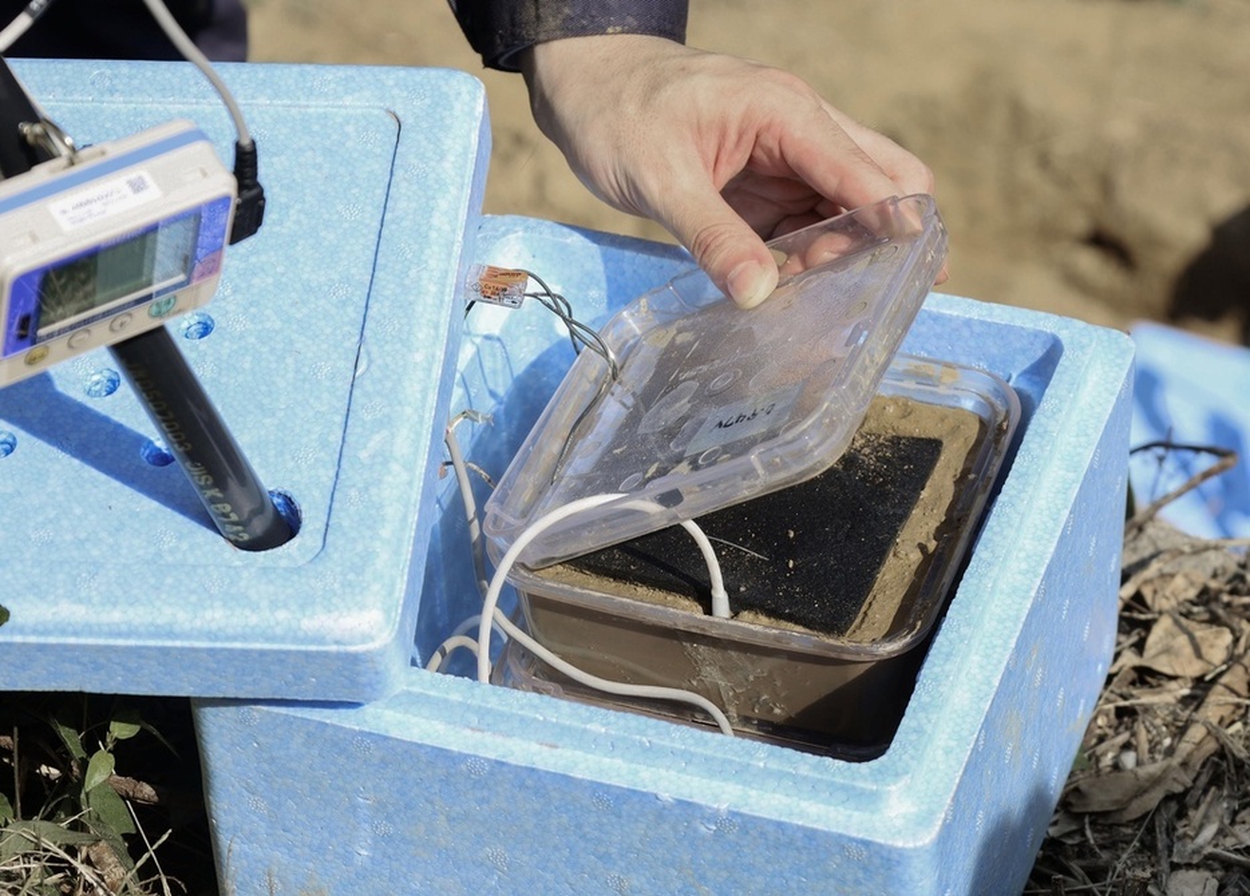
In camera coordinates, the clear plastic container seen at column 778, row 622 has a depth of 27.4 inches.
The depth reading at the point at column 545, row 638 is 29.2 inches.
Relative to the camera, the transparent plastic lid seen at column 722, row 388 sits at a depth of 28.7 inches.
